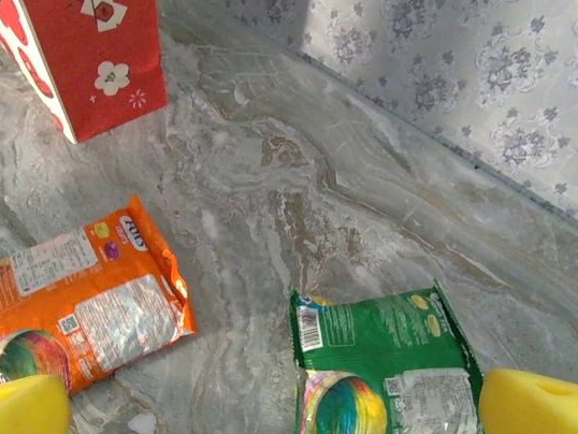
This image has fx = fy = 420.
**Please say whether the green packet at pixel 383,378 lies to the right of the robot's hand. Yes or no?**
Yes.

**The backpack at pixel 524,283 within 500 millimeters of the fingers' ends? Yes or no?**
No backpack in view, so I can't say.

